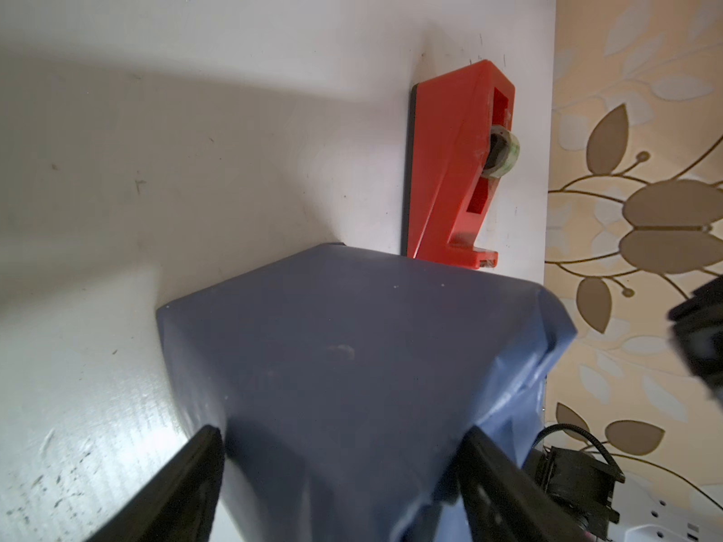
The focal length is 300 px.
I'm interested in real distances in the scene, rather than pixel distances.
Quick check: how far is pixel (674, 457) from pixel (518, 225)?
55.7 cm.
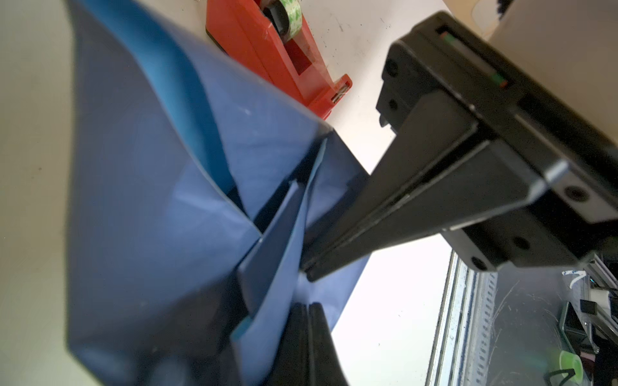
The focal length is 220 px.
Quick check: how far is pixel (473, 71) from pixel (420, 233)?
5.8 cm.
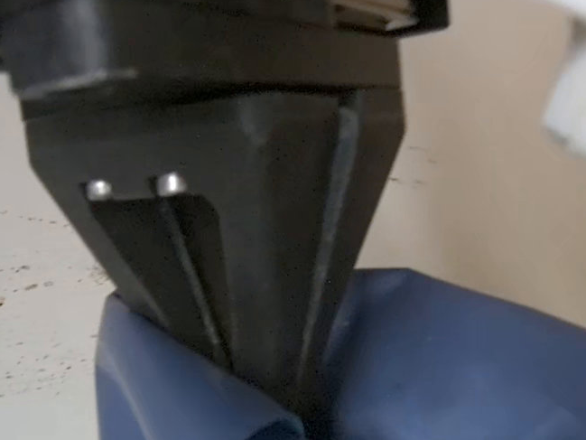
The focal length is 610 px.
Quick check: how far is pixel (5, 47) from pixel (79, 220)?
5.2 cm.
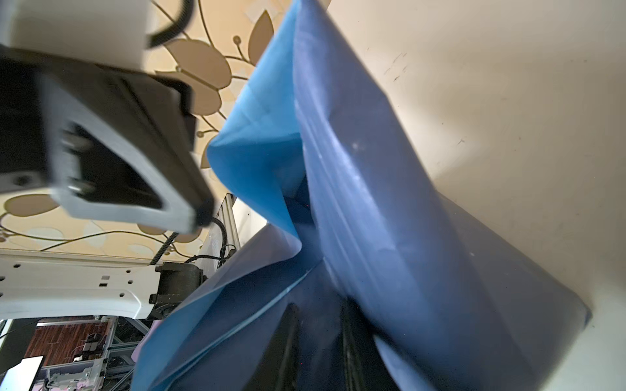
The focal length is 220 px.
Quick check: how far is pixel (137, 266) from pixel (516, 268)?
49.3 cm.
